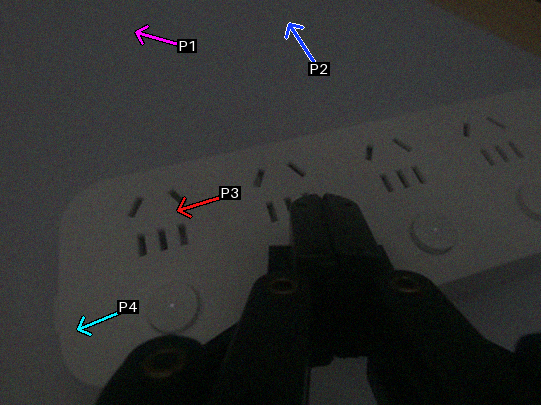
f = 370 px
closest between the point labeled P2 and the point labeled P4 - the point labeled P4
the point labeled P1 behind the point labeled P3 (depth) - 4 in
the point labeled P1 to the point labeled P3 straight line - 6 in
